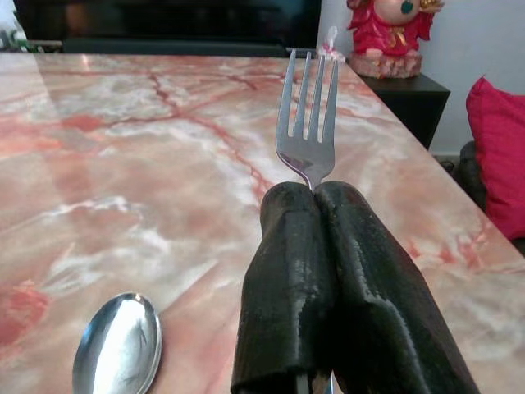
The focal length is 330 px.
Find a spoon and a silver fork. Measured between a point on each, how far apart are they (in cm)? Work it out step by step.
Spoon: pixel (117, 357), depth ≈ 15.6 cm
Silver fork: pixel (310, 156), depth ≈ 12.1 cm
Gap across the image ≈ 12.5 cm
Depth gap = 15.6 - 12.1 = 3.5 cm
Total distance = √(gap across the image² + depth gap²) = √(12.5² + 3.5²) = 13.0 cm
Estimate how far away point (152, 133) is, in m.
0.398
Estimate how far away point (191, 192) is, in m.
0.299
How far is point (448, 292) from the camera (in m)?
0.214
